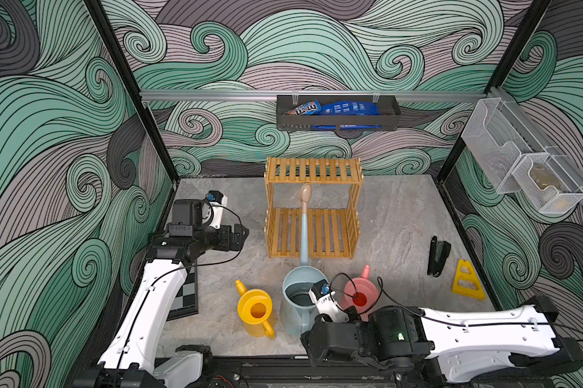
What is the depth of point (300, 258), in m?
0.847
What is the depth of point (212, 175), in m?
1.269
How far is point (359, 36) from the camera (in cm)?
84.4
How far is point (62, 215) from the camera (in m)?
0.679
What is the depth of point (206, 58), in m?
0.901
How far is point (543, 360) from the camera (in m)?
0.419
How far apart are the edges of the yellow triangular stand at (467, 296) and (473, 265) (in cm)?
10.7
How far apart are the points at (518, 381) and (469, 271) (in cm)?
31.2
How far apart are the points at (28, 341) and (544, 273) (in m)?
1.261
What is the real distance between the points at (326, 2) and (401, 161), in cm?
68.9
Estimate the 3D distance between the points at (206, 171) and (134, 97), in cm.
40.7
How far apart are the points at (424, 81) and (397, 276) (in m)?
0.664
